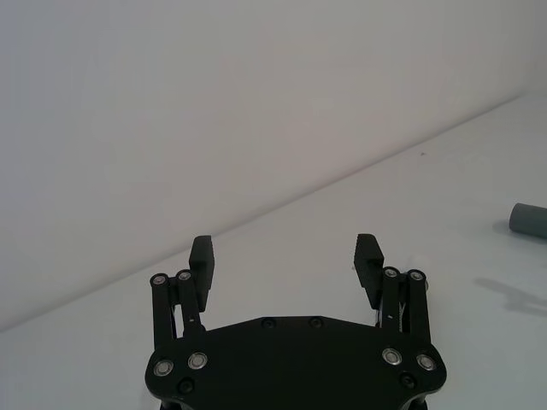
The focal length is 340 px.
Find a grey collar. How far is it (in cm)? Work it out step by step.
Position in the image: (529, 220)
Endpoints: (526, 235), (532, 205)
Size in the image = sqrt((532 - 526)**2 + (235 - 205)**2) = 31 px
Real size ~ 3.1 cm
Depth = focal length * real size / size in the image = 340 * 3.1 / 31 = 34.0 cm
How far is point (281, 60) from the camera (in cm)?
40.7
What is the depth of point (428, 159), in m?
0.541
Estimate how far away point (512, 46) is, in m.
0.607
